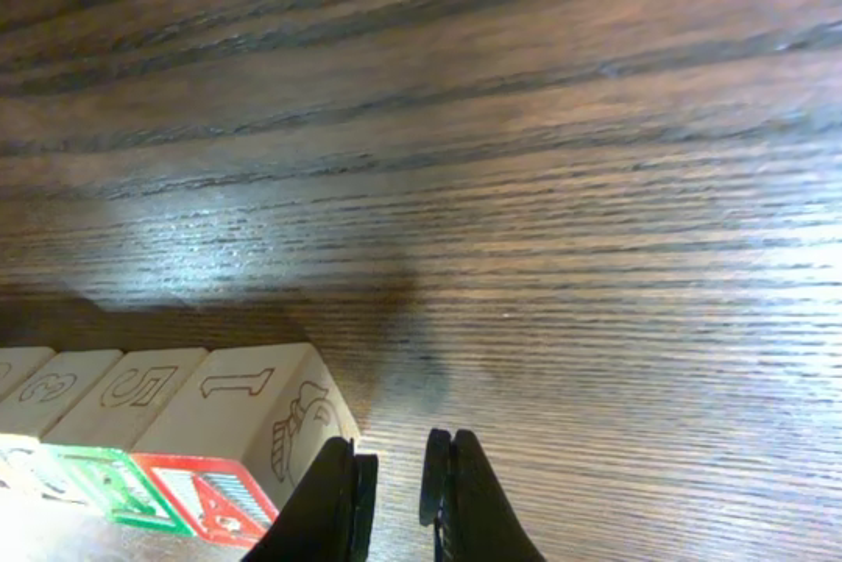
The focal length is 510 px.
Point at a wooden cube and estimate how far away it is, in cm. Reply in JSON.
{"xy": [13, 428], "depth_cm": 11.1}
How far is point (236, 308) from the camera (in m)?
0.109
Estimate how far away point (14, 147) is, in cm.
10.4
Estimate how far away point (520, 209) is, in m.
0.075
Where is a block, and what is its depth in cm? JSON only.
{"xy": [226, 450], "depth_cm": 8.6}
